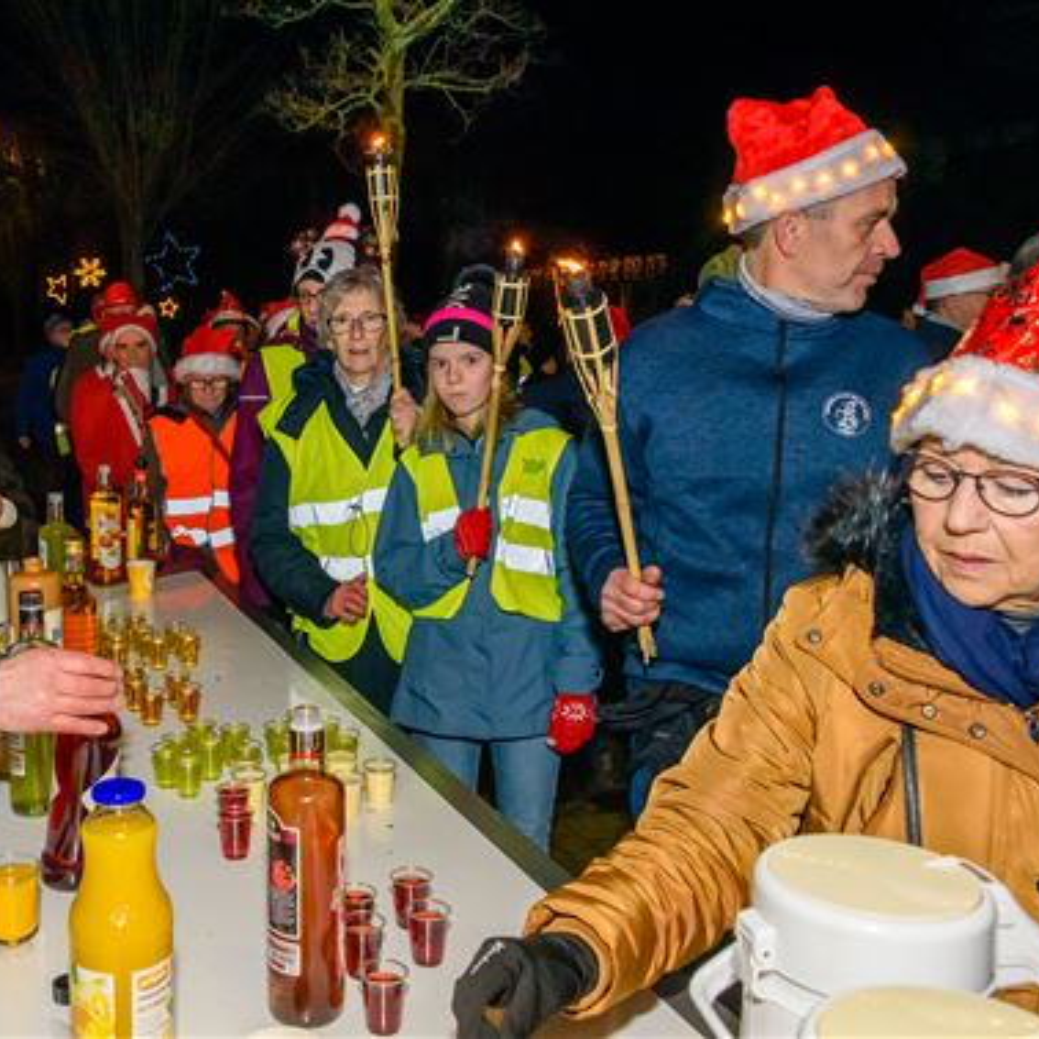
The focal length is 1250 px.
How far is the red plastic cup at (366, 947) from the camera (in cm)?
190.9
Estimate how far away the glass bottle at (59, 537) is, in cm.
461.9
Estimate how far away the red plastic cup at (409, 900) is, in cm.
207.4
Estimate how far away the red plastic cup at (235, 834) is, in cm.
234.8
